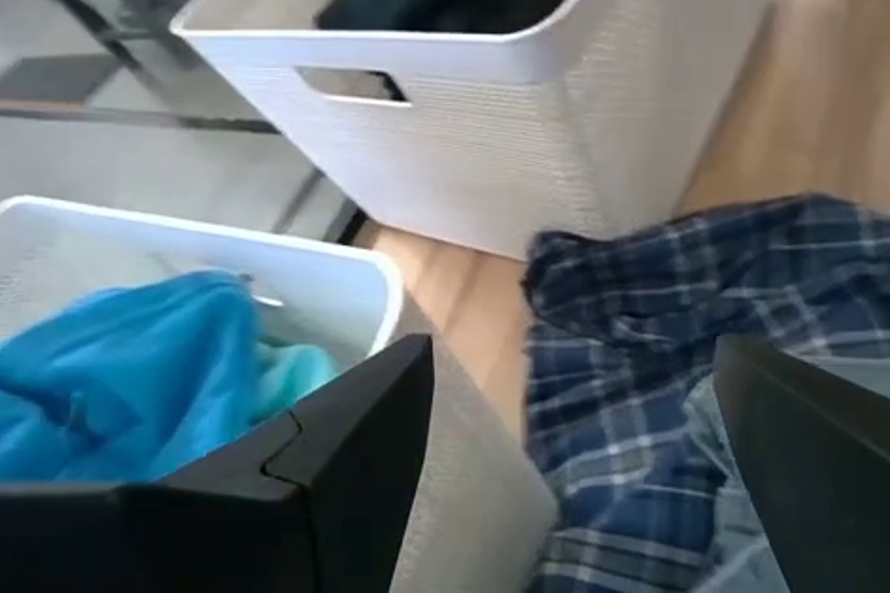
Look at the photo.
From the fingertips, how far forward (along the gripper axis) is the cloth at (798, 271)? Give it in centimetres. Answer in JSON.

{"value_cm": 22.9}

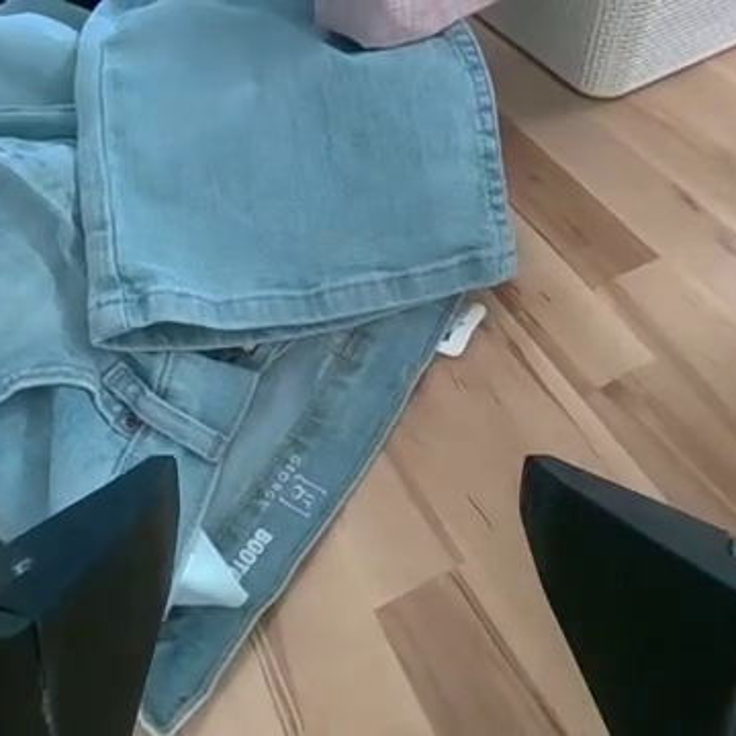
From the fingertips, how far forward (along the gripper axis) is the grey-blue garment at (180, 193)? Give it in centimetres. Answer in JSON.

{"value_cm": 20.8}

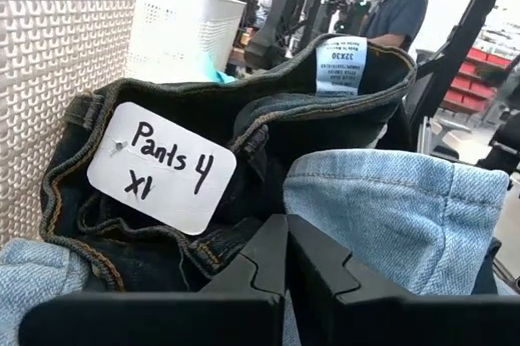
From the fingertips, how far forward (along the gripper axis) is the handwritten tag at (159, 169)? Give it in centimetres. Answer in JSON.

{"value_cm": 2.1}

